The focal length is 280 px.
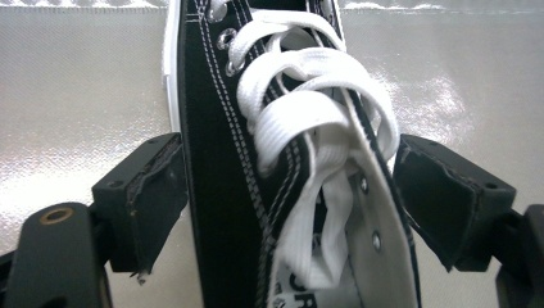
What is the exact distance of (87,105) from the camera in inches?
9.97

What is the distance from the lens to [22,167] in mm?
233

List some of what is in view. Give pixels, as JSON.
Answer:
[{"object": "black-and-white high-top sneaker", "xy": [282, 159]}]

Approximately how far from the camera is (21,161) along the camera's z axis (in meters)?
0.23

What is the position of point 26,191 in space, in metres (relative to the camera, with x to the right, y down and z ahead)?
(-0.202, 0.031, 0.227)

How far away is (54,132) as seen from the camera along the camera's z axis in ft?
0.80

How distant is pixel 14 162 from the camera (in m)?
0.23

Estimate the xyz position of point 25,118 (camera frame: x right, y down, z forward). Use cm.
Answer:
(-21.9, -3.2, 24.5)

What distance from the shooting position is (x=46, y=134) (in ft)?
0.80

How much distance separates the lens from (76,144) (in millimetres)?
243

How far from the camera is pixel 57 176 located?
0.23m

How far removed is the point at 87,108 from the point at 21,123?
0.06 metres
